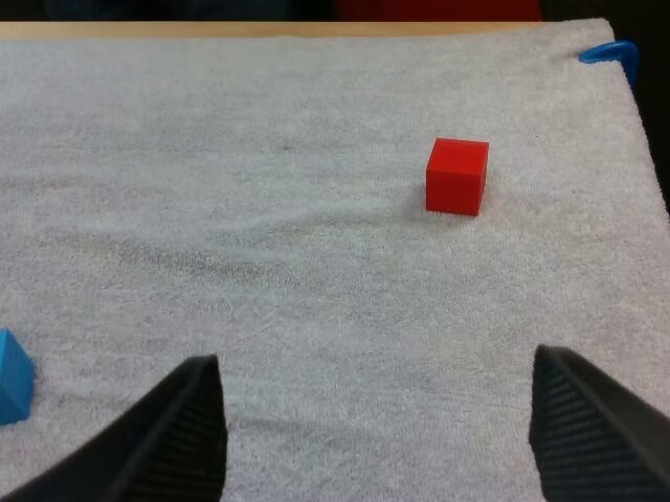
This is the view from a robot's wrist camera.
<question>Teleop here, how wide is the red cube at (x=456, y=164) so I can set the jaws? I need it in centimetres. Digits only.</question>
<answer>4.3</answer>
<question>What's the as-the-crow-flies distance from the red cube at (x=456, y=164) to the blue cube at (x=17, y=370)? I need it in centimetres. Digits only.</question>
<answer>32.0</answer>
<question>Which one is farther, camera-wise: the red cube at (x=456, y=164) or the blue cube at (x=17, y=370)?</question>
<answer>red cube</answer>
